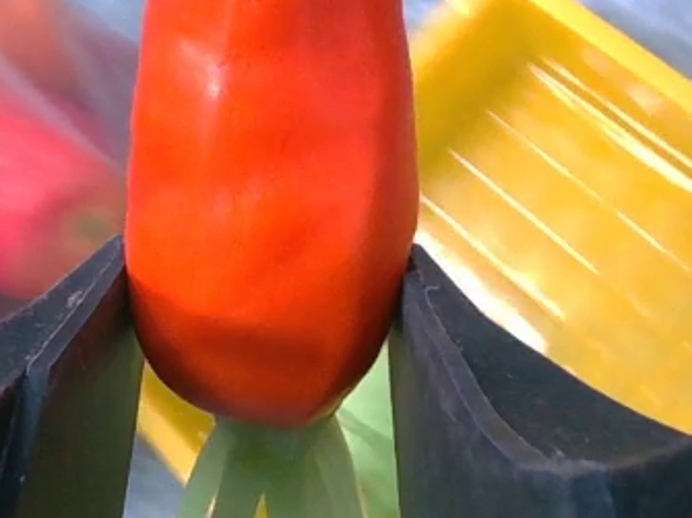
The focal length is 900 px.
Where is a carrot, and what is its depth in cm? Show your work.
Position in the image: (275, 50)
Endpoints: (131, 150), (414, 150)
Apparent size = 414 − 131 = 283 px
Actual size ≈ 3.8 cm
Depth = focal length × actual size ÷ apparent size = 900 × 3.8 ÷ 283 = 12.1 cm
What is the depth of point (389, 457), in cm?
31.4
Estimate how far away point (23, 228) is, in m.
0.31
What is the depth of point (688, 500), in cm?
4.0
